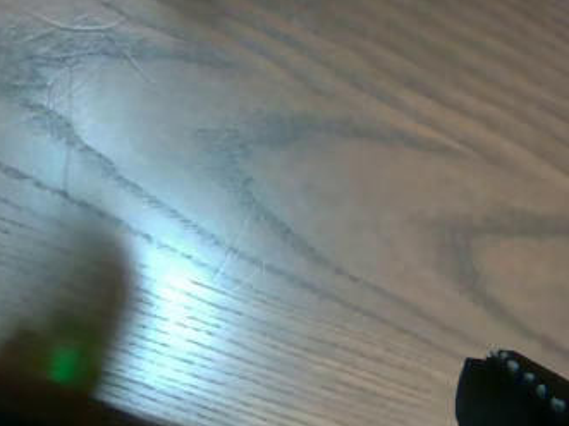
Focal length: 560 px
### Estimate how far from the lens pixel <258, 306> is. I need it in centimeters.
Roughly 26.7 centimeters from the viewpoint.

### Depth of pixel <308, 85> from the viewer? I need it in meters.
Close to 0.223 meters.

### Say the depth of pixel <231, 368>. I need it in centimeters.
Around 28.2 centimeters.

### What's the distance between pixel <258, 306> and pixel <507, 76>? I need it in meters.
That's roughly 0.146 meters.

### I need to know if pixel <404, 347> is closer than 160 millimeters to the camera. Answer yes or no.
No

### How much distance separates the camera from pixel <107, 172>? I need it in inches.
Looks like 9.0 inches.

